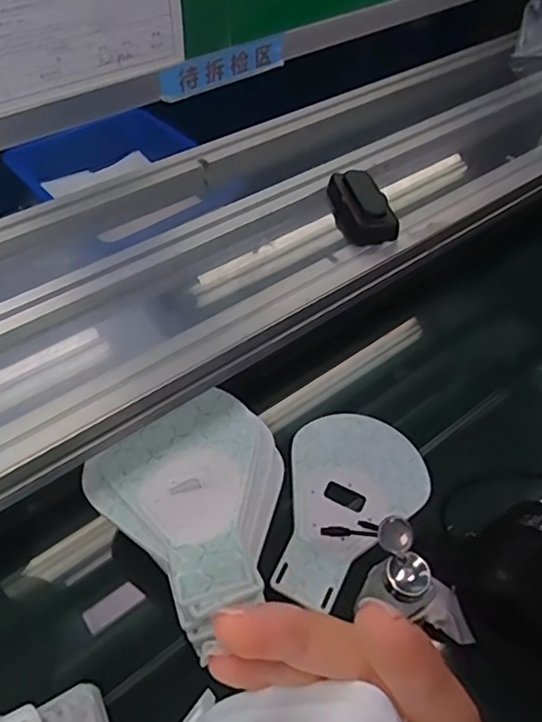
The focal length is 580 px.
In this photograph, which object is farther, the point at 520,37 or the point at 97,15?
the point at 520,37

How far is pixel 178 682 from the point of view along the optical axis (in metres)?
0.77

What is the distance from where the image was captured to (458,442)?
1860 millimetres

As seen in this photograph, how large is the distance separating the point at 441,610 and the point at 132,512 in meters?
0.33

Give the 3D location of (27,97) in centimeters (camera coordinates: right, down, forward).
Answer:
(-17.4, -18.9, 39.4)

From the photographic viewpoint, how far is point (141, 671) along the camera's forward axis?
2.523ft

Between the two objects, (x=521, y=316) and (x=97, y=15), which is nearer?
(x=97, y=15)

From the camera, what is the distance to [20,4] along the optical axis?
0.35 metres

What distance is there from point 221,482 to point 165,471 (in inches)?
2.54

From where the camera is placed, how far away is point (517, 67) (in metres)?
1.02

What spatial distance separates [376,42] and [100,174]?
60.3 cm

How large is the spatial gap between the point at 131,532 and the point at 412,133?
0.76 m

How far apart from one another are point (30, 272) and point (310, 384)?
3.639ft

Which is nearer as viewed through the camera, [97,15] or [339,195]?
[97,15]

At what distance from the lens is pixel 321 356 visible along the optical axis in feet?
6.15

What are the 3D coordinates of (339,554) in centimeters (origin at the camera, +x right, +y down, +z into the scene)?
(7.6, 21.5, 67.6)

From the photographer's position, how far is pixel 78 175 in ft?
3.72

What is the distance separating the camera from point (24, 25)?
0.36m

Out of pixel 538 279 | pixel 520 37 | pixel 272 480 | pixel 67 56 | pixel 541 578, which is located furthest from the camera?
pixel 538 279

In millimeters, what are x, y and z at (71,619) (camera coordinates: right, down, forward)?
(-319, 410, 951)

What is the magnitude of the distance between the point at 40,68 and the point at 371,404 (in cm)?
163.8

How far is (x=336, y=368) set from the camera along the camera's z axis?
1.88m

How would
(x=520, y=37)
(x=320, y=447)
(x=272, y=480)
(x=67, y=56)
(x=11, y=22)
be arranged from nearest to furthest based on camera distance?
(x=11, y=22) < (x=67, y=56) < (x=272, y=480) < (x=320, y=447) < (x=520, y=37)
